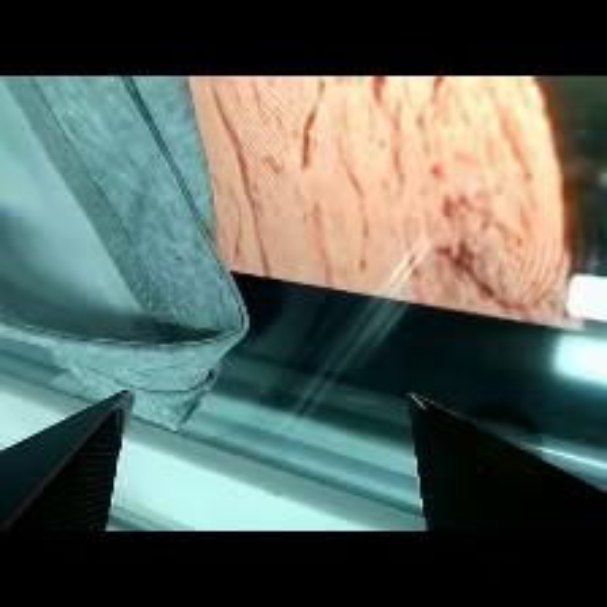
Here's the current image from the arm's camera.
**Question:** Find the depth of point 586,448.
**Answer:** about 0.170 meters

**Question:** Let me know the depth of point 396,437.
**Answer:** about 0.203 meters

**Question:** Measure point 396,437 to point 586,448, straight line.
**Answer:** about 0.055 meters

